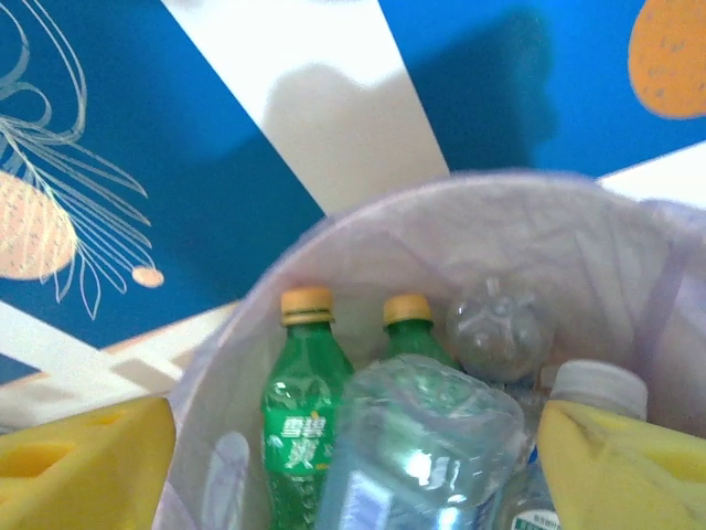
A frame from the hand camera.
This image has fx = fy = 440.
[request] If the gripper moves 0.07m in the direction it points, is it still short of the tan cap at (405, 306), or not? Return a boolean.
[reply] True
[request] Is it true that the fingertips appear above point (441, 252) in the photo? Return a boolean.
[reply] False.
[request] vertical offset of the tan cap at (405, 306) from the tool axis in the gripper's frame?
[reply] Down: 0.075m.
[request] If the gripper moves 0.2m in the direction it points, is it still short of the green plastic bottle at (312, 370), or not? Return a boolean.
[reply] False
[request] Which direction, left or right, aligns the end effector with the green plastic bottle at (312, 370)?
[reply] Left.
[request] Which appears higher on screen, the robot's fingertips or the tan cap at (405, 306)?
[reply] The tan cap at (405, 306).
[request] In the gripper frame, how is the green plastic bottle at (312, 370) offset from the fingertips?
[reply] Left: 0.023m, down: 0.082m, forward: 0.113m.
